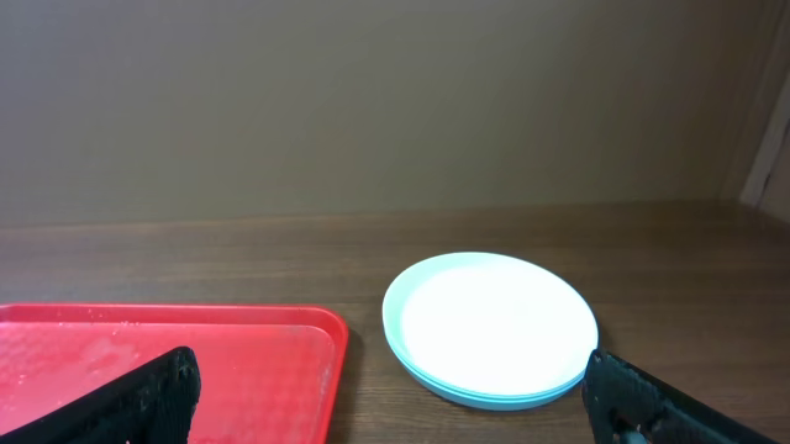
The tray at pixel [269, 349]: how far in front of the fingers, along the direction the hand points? Looks like 0.209 metres.
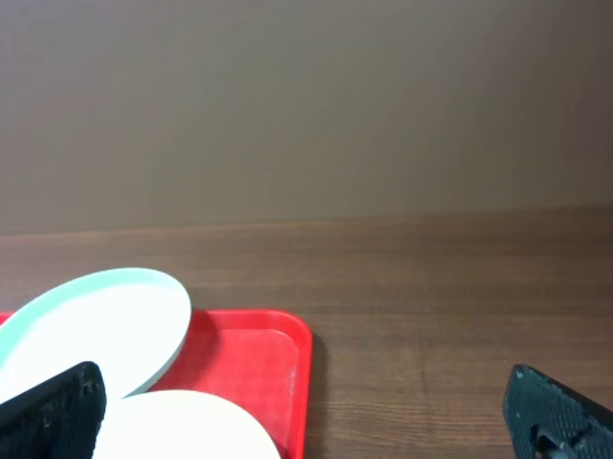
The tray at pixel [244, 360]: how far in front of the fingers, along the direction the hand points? Looks like 0.213 metres.
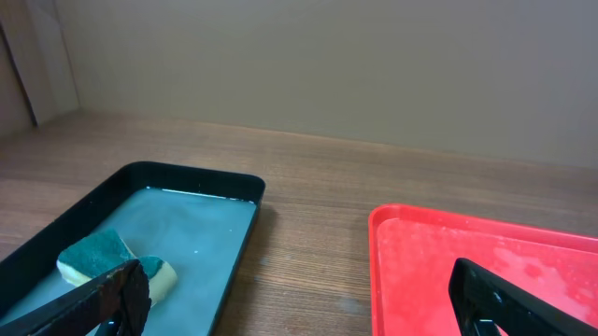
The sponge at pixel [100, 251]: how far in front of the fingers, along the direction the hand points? Looks like 0.140 metres.
